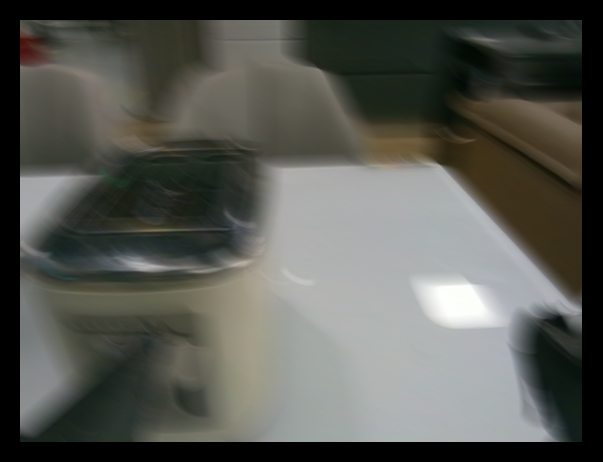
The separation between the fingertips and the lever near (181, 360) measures 17.9 cm.
